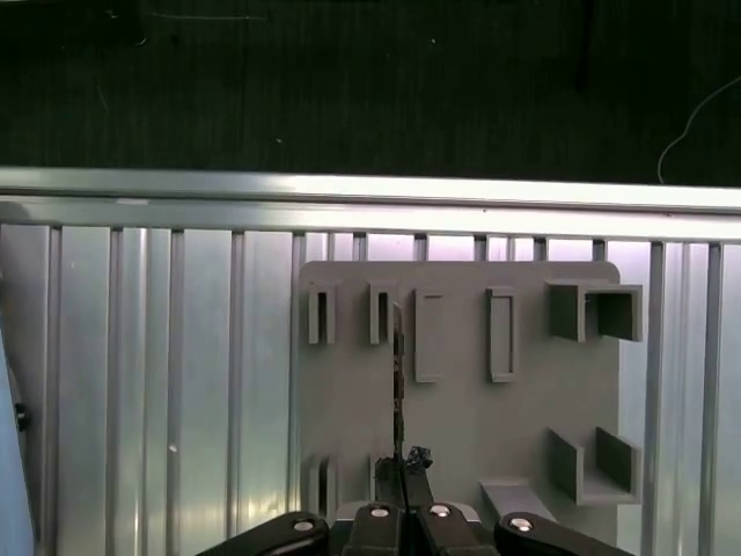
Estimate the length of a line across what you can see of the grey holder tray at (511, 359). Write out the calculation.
True span: about 20.8 cm
Edges: (299, 399), (617, 402)
Span in pixels = sqrt((617 - 299)^2 + (402 - 399)^2) = 318 px
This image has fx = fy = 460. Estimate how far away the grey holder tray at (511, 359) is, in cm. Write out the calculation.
Distance = focal length * true span / span in pixels = 460 * 20.8 / 318 = 30.1 cm
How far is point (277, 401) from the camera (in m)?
0.30
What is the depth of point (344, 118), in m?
1.12
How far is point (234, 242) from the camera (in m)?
0.30
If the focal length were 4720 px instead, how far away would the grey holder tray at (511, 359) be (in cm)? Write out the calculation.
Distance = focal length * true span / span in pixels = 4720 * 20.8 / 318 = 308.7 cm
